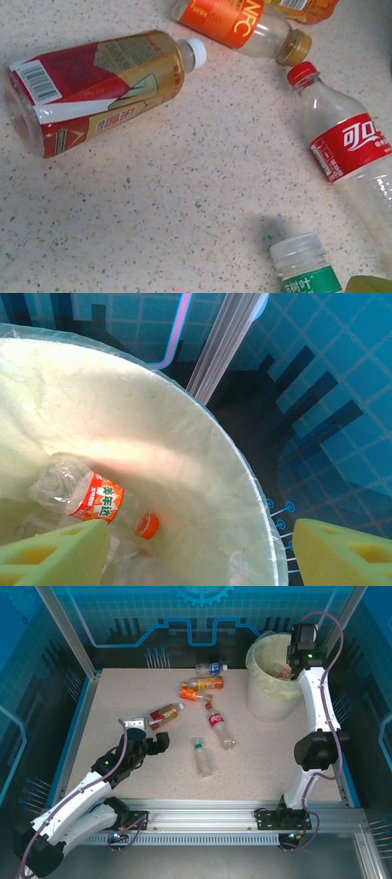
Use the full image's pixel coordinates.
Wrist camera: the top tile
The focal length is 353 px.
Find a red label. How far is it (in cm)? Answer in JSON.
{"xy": [100, 91], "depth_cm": 25.6}
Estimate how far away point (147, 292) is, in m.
0.262
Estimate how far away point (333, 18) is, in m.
0.512
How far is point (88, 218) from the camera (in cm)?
27.4
